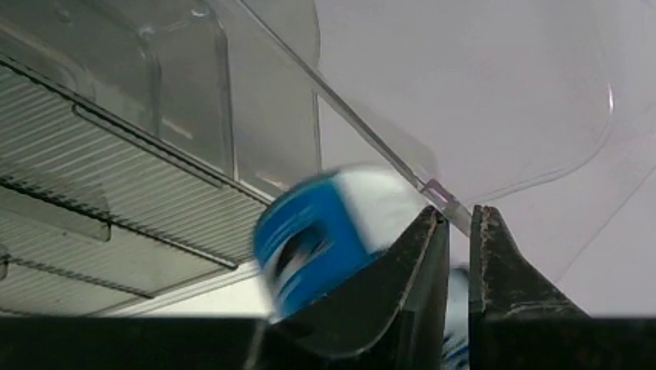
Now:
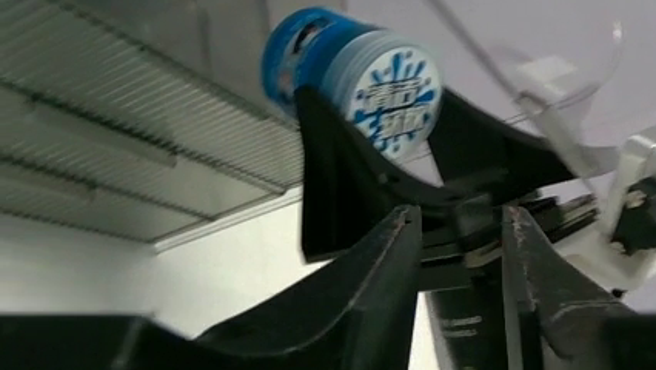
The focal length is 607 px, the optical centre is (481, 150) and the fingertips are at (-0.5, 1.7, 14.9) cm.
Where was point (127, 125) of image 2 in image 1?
[51, 193]
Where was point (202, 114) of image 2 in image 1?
[146, 181]
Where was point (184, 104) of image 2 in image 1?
[124, 169]
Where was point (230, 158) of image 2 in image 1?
[175, 229]
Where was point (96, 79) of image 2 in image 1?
[18, 138]
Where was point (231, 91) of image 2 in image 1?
[183, 156]
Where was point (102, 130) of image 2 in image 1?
[20, 198]
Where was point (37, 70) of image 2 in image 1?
out of view
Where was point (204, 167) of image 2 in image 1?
[144, 240]
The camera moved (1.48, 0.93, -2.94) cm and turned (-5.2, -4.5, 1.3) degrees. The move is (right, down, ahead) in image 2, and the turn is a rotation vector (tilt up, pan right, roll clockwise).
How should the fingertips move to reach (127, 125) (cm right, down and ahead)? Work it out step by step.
Same point in image 1: (51, 193)
Lens distortion: small
With the camera's turn undone = (51, 193) rotated by (5.2, 4.5, -1.3) degrees = (120, 146)
Shift in y = 146 − 125 = 21 px
Pixels from centre = 146 − 150 = -4 px
Depth = (focal length × move down − pixels from centre × move ahead) / shift = (607 × 0.93 − (-4) × (-2.94)) / 21 = (564.51 − 11.76) / 21 = 552.75 / 21 = 26.3 cm
Right of the camera ≈ -15.5 cm
Down from the camera ≈ -1.1 cm
From the fingertips = (right, down, depth) − fingertips = (-15.5, -1.1, 26.3) − (-0.5, 1.7, 14.9) = (-15.0, -2.8, 11.4) cm
Would the fingertips close on that exact spot? no
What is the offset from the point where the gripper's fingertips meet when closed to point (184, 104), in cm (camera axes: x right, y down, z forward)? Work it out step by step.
Same point in image 1: (124, 169)
Lens distortion: small, but the parallax is too slight for a reliable depth
Depth by eye ≈ 25.8 cm
Right of the camera = (x − centre x) × depth / focal length = (184 − 481) × 25.8 / 607 = -12.6 cm
Down from the camera = (y − centre y) × depth / focal length = (104 − 150) × 25.8 / 607 = -2.0 cm
From the fingertips = (right, down, depth) − fingertips = (-12.6, -2.0, 25.8) − (-0.5, 1.7, 14.9) = (-12.1, -3.7, 10.9) cm
Would the fingertips close on that exact spot? no
